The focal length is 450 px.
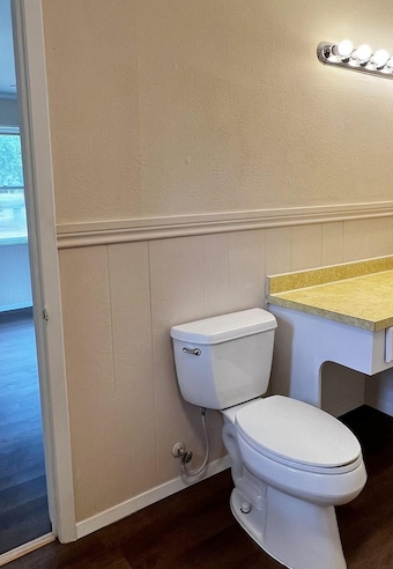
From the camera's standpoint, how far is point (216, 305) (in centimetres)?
195

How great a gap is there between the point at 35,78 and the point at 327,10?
1.42 metres

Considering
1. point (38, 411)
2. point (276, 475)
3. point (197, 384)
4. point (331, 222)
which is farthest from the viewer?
point (38, 411)

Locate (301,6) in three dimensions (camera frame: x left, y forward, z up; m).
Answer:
(-0.48, 1.88, 1.27)

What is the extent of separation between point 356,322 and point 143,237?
854 millimetres

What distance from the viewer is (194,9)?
5.39 feet

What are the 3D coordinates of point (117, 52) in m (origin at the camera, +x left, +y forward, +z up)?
(0.28, 1.54, 0.83)

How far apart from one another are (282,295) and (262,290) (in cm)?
9

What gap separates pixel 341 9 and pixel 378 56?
0.30 meters

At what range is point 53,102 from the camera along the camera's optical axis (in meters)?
1.47

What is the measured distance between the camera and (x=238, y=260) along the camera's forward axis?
197 cm

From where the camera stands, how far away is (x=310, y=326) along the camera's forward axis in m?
1.90

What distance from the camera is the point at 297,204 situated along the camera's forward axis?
2.09m

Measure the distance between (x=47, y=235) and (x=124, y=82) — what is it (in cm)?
60

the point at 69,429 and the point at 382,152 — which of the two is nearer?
the point at 69,429

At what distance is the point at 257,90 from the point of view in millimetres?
1852

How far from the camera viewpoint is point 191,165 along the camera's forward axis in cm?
177

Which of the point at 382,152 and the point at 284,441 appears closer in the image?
the point at 284,441

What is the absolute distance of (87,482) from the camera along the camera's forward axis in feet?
5.93

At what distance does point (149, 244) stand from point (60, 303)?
15.0 inches

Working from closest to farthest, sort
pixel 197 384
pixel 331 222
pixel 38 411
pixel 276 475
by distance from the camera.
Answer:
1. pixel 276 475
2. pixel 197 384
3. pixel 331 222
4. pixel 38 411

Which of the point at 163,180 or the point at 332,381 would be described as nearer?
the point at 163,180

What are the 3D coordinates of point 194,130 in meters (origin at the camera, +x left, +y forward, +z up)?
(0.00, 1.74, 0.62)
